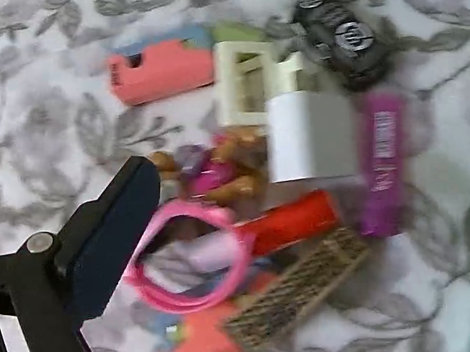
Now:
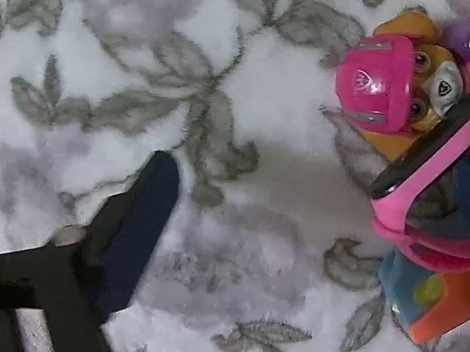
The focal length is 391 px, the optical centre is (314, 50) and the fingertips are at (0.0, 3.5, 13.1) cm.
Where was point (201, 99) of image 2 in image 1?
[67, 208]
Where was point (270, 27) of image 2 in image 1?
[101, 165]
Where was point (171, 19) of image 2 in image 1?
[53, 162]
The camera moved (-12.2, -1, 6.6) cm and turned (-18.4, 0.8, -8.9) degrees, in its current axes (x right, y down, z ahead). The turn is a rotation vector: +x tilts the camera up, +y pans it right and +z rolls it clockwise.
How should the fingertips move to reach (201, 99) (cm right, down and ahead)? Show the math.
In image 1: (67, 208)
Lens distortion: too large to triangulate
Depth ≈ 14.0 cm
Right of the camera ≈ -4.2 cm
Down from the camera ≈ 1.8 cm
From the fingertips = (right, down, depth) − fingertips = (-4.2, 1.8, 14.0) − (0.0, 3.5, 13.1) = (-4.2, -1.7, 0.9) cm
Between the fingers? maybe
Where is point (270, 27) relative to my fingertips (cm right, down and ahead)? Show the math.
In image 1: (101, 165)
Lens distortion: too large to triangulate
Depth ≈ 14.8 cm
Right of the camera = (x − centre x) × depth ÷ focal length = (270 − 314) × 14.8 ÷ 391 = -1.7 cm
Down from the camera = (y − centre y) × depth ÷ focal length = (27 − 50) × 14.8 ÷ 391 = -0.9 cm
From the fingertips = (right, down, depth) − fingertips = (-1.7, -0.9, 14.8) − (0.0, 3.5, 13.1) = (-1.7, -4.4, 1.7) cm
Between the fingers? no
